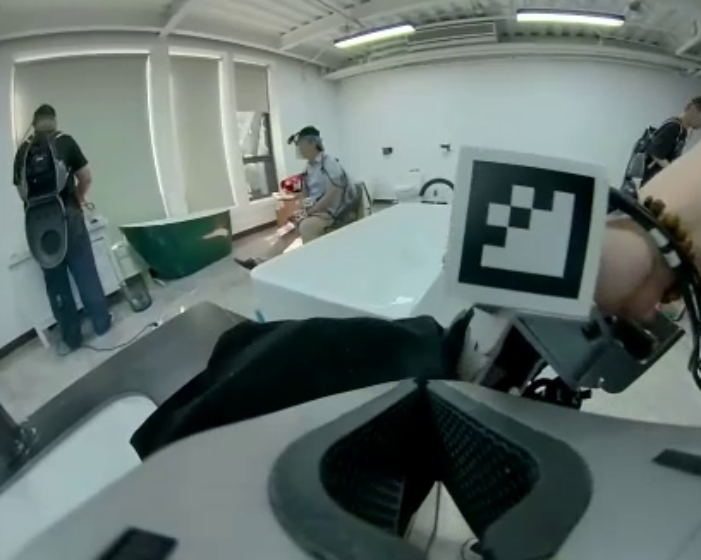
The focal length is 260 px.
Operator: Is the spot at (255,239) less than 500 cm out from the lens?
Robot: yes
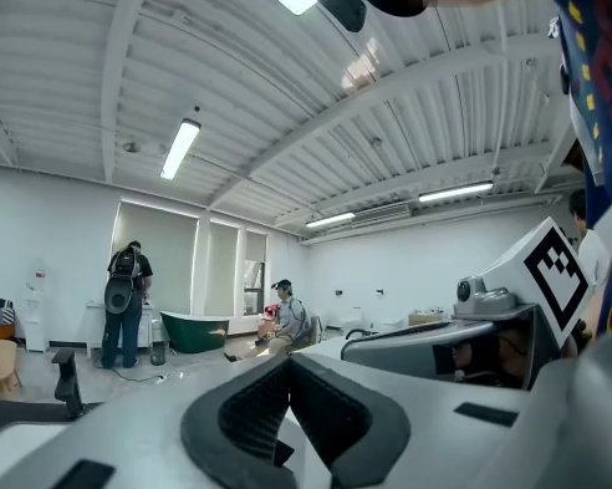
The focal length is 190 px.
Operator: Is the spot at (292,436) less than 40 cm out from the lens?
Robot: no
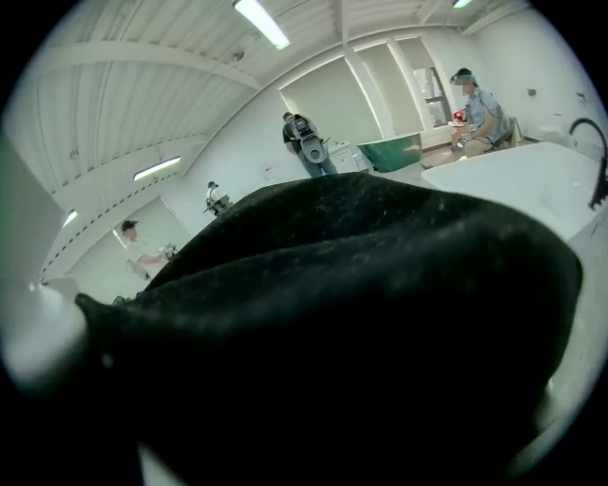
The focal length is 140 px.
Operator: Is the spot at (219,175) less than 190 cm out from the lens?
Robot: no
